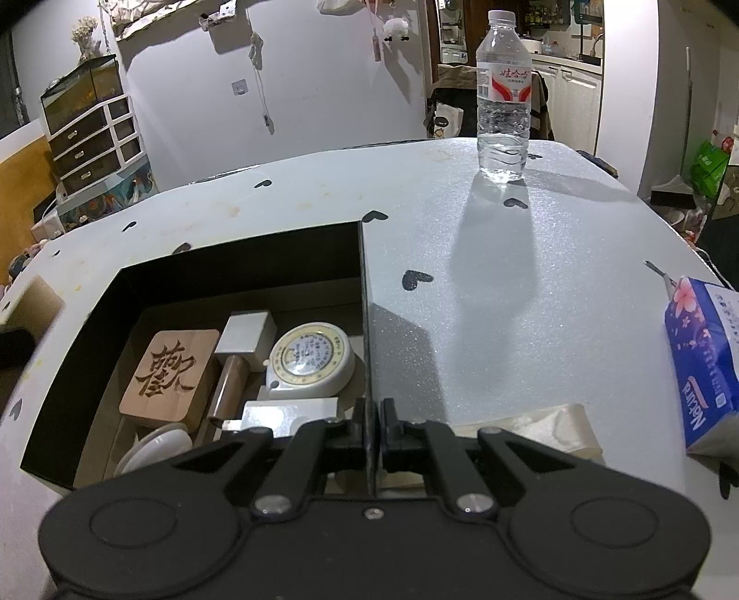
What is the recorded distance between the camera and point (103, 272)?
0.365 m

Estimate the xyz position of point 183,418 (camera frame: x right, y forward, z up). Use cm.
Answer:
(-11.3, 17.2, -5.8)

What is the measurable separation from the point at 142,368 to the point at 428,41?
4.214 ft

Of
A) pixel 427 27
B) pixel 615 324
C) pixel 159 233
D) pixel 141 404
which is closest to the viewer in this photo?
pixel 141 404

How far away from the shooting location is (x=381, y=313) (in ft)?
0.813

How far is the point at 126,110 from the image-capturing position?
0.882 meters

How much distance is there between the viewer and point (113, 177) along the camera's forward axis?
878 millimetres

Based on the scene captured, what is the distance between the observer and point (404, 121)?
3.705ft

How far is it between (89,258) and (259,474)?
0.574 metres

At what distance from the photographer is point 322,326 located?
0.217 m

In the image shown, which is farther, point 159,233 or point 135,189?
point 135,189

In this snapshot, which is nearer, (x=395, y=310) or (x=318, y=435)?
(x=318, y=435)

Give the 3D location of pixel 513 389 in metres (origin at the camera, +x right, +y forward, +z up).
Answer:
(0.081, 0.191, -0.041)

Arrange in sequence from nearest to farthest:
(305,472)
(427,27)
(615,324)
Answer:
1. (305,472)
2. (615,324)
3. (427,27)

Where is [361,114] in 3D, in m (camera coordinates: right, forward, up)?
(-0.056, 1.098, 0.753)

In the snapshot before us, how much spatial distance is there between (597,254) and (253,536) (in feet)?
1.113

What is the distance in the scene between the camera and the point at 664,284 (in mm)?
238

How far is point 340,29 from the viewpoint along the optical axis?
0.858 metres

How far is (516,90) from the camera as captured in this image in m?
0.308

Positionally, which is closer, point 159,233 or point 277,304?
point 277,304

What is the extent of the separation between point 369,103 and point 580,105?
55.35 inches

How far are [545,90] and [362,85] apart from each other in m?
0.682

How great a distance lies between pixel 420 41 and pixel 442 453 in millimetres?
1291
